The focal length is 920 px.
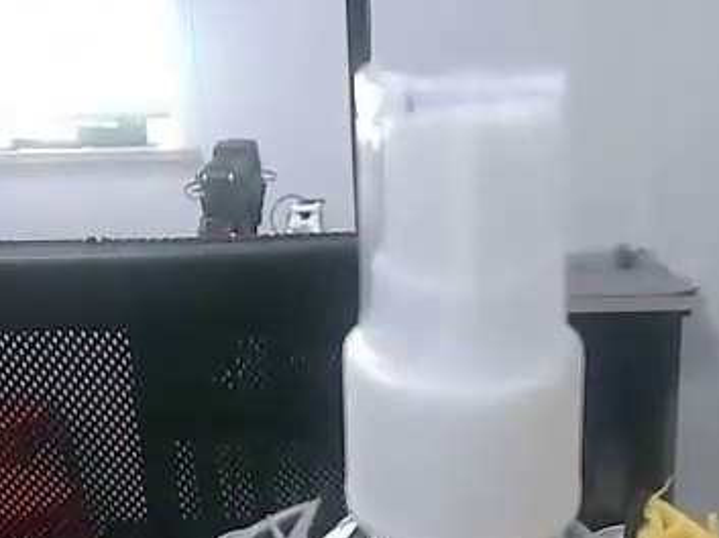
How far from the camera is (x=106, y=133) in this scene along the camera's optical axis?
212.3 centimetres

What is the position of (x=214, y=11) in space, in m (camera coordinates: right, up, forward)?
(-0.299, 0.538, 2.043)

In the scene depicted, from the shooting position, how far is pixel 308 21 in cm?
200.2

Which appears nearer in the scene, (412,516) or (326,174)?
(412,516)

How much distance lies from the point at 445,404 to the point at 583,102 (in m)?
1.875

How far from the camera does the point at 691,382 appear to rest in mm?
1832

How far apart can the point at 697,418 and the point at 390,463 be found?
190.3 centimetres

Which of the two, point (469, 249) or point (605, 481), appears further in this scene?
point (605, 481)

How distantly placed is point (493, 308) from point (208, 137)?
203.4 cm

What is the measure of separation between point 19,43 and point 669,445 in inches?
63.64

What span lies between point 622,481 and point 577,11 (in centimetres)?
94.1

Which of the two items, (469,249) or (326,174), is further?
(326,174)

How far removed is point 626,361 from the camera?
67.88 inches

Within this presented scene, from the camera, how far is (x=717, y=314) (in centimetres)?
180.9

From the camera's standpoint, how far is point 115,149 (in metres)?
2.072

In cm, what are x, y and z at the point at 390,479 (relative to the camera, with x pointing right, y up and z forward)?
(0.3, -2.1, 9.2)

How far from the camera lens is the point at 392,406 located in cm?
9.0

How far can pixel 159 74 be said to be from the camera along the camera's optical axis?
2097mm

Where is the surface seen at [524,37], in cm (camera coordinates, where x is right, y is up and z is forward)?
(33.6, 46.8, 190.3)

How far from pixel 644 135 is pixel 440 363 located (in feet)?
6.122

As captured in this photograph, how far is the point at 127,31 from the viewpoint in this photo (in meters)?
2.098
